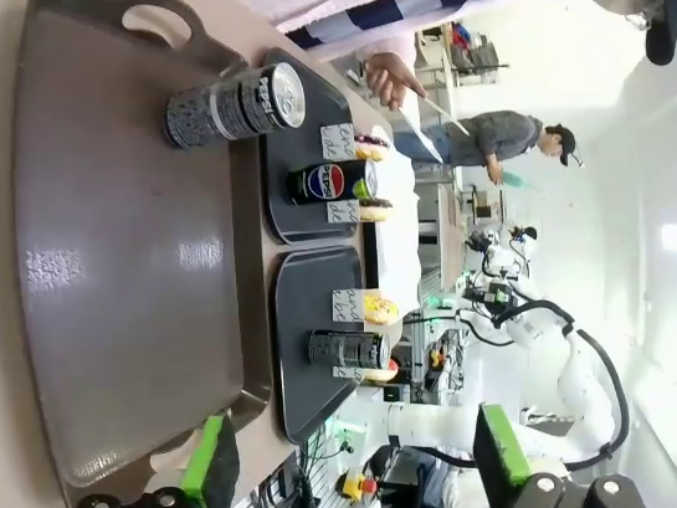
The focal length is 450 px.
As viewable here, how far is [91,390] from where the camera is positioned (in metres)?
0.304

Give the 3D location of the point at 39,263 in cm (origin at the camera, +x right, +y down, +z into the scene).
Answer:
(-20.9, 0.4, 26.7)

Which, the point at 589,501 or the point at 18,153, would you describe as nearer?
the point at 589,501

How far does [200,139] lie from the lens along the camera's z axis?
0.368m

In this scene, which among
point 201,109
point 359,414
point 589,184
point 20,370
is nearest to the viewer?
point 20,370

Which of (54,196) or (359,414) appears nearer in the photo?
(54,196)

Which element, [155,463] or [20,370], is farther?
[155,463]

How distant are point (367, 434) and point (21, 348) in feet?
3.089

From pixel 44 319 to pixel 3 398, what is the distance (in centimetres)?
6.5

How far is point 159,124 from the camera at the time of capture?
0.388 meters

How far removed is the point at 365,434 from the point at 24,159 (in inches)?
39.27

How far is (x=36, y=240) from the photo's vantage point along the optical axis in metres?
0.266

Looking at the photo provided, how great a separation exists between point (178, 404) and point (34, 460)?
0.167 metres

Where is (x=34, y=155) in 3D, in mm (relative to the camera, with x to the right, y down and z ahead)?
(-214, -73, 264)

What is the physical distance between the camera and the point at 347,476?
1.113 m

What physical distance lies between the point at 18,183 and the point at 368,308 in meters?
0.510

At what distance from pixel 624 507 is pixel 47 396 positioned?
0.336m

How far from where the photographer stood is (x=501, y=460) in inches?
3.67

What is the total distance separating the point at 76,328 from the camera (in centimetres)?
29.7

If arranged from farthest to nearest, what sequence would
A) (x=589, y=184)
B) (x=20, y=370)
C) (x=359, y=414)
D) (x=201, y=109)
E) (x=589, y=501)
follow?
(x=589, y=184) > (x=359, y=414) > (x=201, y=109) > (x=20, y=370) > (x=589, y=501)

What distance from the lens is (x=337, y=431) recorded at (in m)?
1.072

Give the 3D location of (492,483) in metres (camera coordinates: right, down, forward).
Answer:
(0.039, 0.056, 0.098)

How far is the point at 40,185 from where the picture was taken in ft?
0.889
